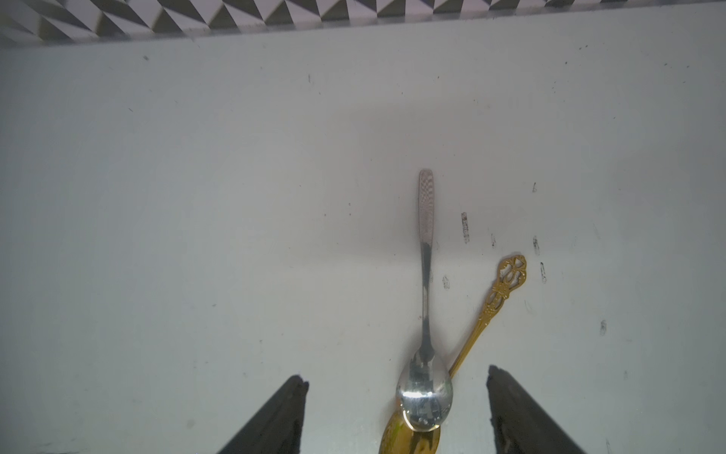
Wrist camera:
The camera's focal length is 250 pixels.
<question>Does the gripper undershoot the gold spoon at pixel (402, 440) with its fingertips when it advances 8 cm in its pointing direction? Yes or no?</question>
<answer>no</answer>
<question>Camera directions only: what left/right, up/down and forward/back move takes the gold spoon at pixel (402, 440) to the silver spoon at pixel (424, 390)? [centimeters]</question>
<answer>right 1.7 cm, up 2.7 cm and forward 0.8 cm</answer>
